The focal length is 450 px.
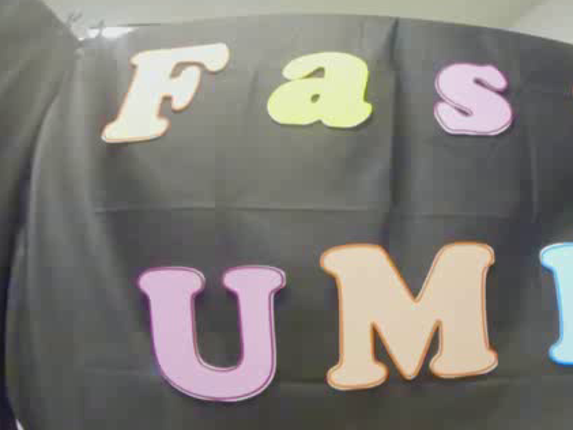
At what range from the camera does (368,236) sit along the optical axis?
37.88 inches

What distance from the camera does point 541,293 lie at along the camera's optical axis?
2.848 ft

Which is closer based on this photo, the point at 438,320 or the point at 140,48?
the point at 438,320

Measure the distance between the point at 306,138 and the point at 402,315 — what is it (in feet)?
1.71

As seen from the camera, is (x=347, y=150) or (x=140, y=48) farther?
(x=140, y=48)

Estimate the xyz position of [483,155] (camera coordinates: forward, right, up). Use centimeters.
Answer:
(100.7, 46.5, 18.0)

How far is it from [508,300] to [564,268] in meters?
0.17

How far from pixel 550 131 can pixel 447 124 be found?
29.0 centimetres

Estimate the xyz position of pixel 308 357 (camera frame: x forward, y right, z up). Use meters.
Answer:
(0.884, 0.035, -0.333)

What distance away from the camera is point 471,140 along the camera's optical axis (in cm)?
102.7

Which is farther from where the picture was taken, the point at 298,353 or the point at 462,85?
the point at 462,85

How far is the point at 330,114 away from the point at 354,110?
6.1 centimetres

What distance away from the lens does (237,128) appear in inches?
42.92

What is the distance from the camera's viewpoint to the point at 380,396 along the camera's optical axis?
838 millimetres

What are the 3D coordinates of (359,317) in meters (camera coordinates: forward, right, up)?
(0.897, 0.149, -0.244)

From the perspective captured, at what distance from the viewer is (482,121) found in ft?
3.44

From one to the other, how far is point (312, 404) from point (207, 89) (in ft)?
3.01

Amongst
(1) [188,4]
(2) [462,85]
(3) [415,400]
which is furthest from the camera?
(1) [188,4]

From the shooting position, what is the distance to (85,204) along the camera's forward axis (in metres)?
1.05

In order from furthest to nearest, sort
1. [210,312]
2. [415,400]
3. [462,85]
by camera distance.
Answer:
[462,85], [210,312], [415,400]

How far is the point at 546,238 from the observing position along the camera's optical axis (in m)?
0.92

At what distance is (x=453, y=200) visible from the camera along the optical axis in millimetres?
973

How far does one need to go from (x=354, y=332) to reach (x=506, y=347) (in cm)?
34.2
